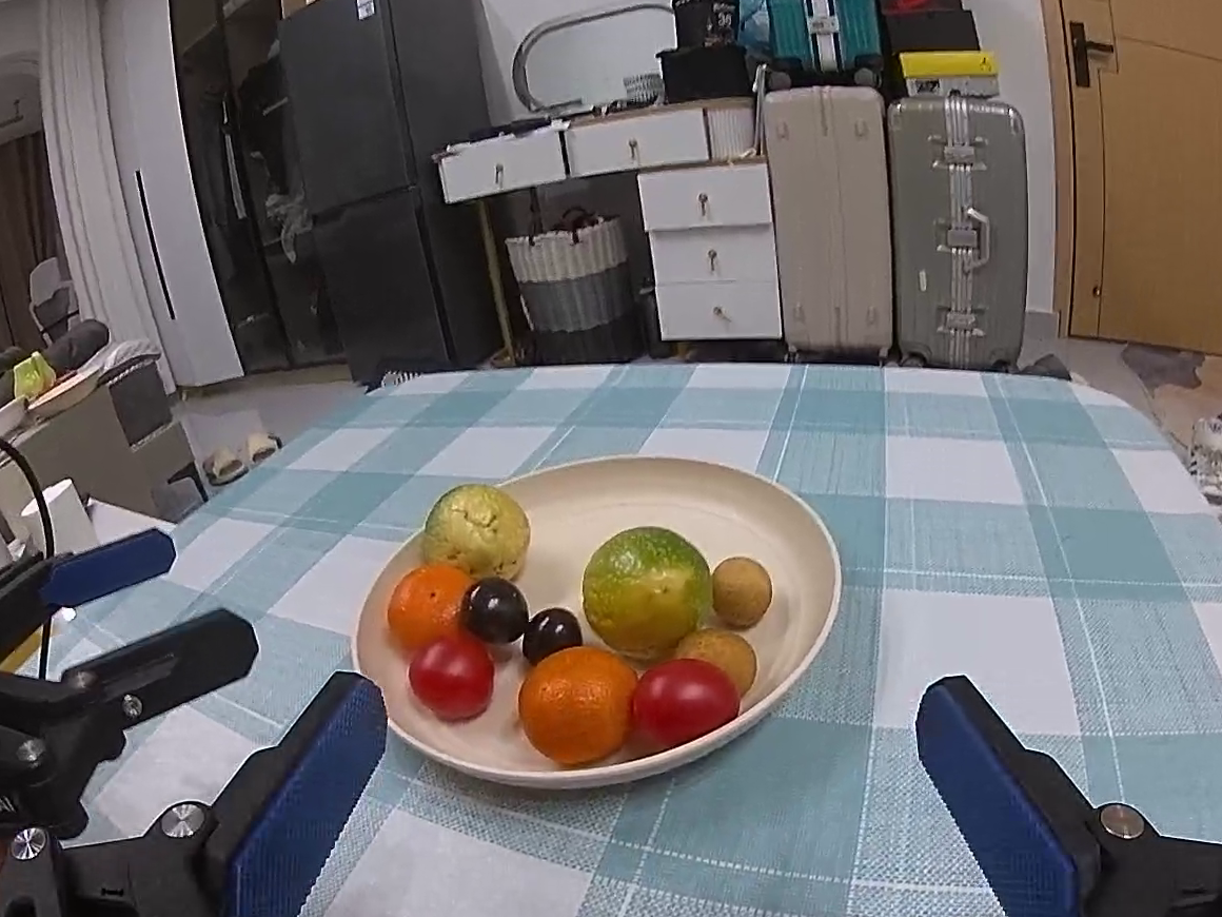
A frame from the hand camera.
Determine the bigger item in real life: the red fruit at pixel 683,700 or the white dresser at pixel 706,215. the white dresser
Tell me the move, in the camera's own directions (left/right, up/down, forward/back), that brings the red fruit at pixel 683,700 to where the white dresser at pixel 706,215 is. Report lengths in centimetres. 14.3 cm to the right; 87.6 cm up; 149.7 cm forward
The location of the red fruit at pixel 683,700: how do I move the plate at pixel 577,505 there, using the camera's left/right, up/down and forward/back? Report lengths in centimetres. 5.0 cm to the right; 6.1 cm down; 15.5 cm back
